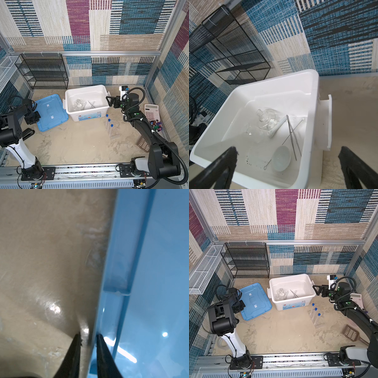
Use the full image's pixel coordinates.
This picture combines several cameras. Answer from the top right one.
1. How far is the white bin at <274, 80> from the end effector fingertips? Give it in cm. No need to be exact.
25
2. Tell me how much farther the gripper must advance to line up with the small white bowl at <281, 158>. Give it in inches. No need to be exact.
6
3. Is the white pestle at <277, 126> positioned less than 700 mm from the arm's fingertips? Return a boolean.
True
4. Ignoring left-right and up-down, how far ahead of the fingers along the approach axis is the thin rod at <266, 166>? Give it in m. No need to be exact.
0.15
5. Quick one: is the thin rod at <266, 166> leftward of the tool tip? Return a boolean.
True
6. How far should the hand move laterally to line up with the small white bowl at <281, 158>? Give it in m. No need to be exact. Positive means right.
-0.02
